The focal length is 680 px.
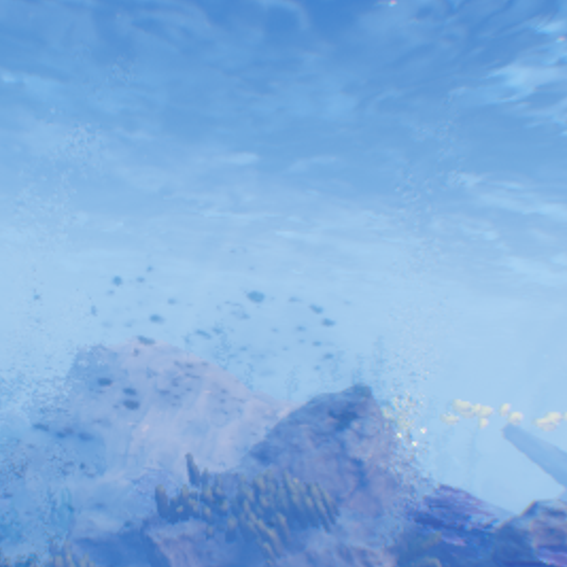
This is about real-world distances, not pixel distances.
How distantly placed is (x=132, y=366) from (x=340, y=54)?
33.3ft

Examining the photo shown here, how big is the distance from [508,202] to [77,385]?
1757cm

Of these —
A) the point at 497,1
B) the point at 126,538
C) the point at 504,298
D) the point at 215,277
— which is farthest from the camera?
the point at 215,277

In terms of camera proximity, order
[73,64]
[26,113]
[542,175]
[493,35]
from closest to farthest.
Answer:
[493,35], [73,64], [26,113], [542,175]

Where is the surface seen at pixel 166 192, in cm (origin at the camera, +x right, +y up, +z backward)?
(-540, 390, -3050)

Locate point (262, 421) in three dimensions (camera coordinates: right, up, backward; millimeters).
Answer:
(-749, -4212, -20256)

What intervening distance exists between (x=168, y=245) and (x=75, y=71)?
2276cm

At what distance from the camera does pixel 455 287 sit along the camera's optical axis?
46.4 metres

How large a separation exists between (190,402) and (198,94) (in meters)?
8.95

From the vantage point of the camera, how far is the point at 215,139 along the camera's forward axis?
78.1ft

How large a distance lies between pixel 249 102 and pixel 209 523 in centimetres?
1380

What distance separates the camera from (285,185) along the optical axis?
28.3 m

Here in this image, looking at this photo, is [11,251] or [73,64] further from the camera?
[11,251]

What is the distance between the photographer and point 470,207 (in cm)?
2920

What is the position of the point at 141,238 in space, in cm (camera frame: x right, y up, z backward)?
(-879, 253, -4068)

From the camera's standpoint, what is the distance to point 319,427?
12.2 m

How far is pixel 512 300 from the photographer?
160 ft

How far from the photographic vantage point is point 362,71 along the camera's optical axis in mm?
18612

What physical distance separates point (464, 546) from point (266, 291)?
155 ft

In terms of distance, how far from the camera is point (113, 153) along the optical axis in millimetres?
26004

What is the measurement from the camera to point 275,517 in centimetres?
976

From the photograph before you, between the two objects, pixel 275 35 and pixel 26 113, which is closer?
pixel 275 35
